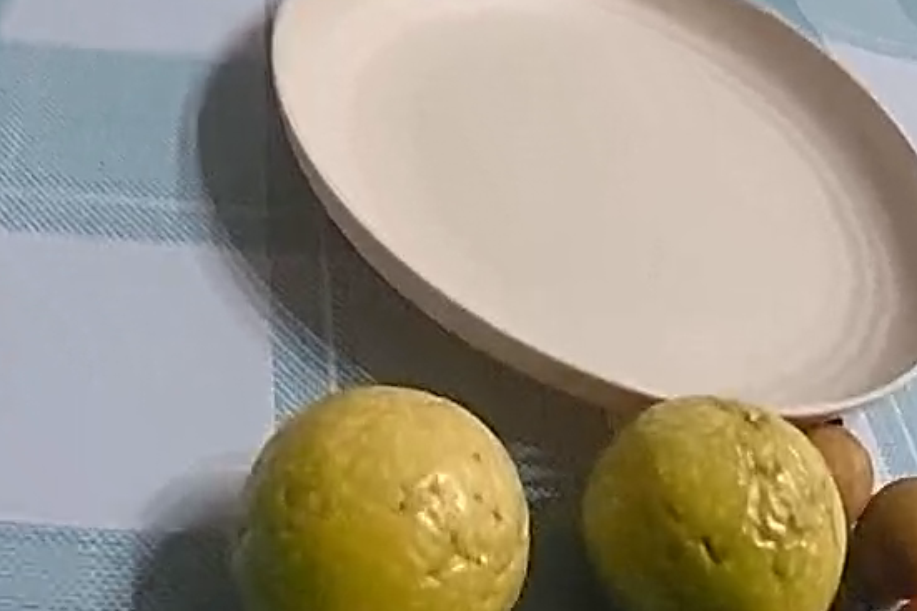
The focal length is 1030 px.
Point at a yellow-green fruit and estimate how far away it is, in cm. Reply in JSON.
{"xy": [381, 511], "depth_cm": 14.5}
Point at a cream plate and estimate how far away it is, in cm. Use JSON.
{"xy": [594, 158], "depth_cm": 28.1}
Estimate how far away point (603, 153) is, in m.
0.285
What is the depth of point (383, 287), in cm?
23.6
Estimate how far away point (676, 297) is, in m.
0.254
